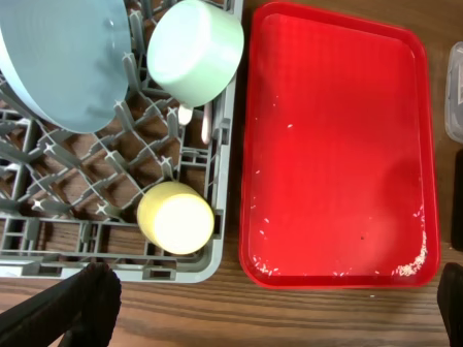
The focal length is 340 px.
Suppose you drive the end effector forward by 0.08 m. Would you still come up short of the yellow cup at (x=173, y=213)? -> Yes.
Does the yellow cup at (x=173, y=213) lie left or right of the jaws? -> Left.
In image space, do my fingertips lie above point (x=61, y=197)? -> No.
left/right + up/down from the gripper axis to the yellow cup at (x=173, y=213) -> Left 0.097 m, down 0.105 m.
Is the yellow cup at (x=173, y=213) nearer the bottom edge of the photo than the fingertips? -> No.
